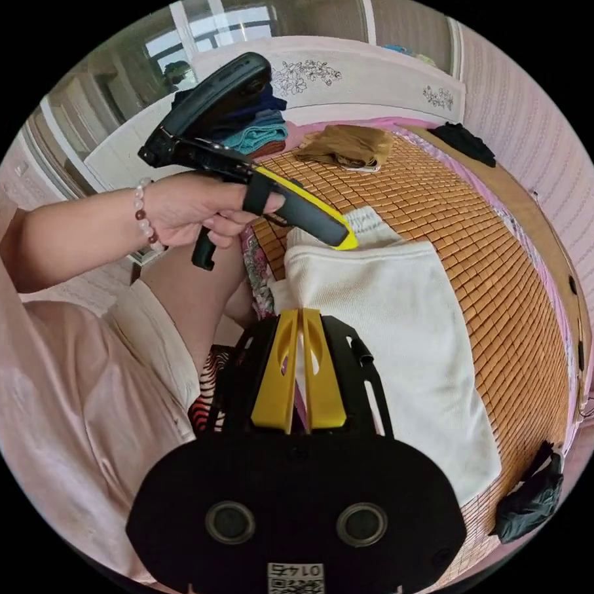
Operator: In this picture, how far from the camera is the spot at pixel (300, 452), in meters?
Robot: 0.042
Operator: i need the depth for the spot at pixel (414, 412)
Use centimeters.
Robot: 19.5
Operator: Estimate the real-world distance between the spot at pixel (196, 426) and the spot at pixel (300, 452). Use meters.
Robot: 0.360
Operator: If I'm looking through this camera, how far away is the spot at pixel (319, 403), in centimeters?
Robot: 6.2
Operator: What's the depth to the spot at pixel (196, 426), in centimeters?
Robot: 26.9
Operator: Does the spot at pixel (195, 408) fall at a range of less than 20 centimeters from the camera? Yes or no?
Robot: No.
